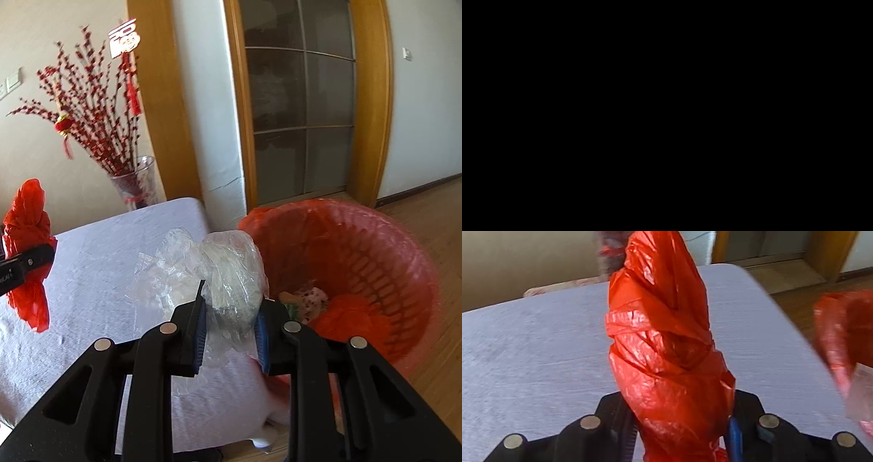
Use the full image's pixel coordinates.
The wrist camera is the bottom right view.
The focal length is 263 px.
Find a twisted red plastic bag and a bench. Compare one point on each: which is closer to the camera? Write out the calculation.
Twisted red plastic bag: pixel (669, 347), depth ≈ 8.2 cm
Bench: pixel (468, 372), depth ≈ 21.1 cm
Depths: 8.2 < 21.1
Closer to the camera: twisted red plastic bag
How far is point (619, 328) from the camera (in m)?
0.09
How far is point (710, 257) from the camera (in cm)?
104.7
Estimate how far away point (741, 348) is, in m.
0.27
